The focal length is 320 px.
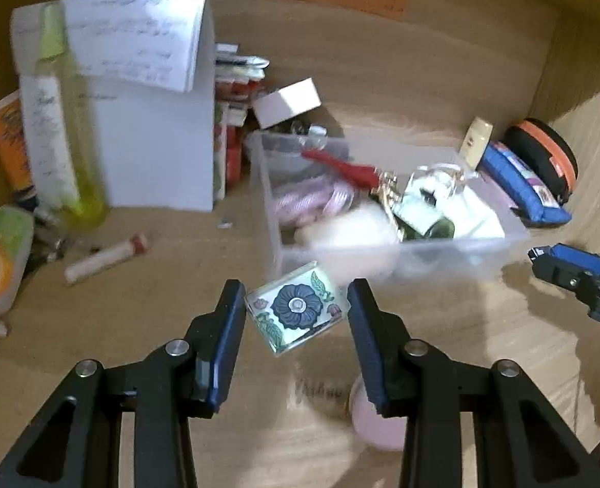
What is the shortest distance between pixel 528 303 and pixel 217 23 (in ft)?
1.577

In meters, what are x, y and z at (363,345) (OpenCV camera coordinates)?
(0.019, 0.031, 0.092)

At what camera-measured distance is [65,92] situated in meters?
0.178

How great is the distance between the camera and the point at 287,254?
0.621 feet

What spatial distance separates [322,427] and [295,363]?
52 mm

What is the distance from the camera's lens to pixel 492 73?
15.00 inches

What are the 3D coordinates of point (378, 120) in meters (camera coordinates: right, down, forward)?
(0.114, -0.177, 0.421)

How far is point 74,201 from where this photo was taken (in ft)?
0.783

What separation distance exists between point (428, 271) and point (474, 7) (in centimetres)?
38.4

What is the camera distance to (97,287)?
0.225m

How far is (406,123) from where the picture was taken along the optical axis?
17.00 inches

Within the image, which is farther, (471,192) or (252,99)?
(252,99)

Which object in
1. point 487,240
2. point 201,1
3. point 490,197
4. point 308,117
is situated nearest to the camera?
point 201,1

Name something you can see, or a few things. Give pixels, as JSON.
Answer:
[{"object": "small floral glass tile", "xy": [295, 311]}, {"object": "pink round case", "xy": [375, 421]}]

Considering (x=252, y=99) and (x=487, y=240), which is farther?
(x=252, y=99)

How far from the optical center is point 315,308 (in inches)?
4.60

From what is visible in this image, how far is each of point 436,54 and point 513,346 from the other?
15.13 inches

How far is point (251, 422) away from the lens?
0.181 m
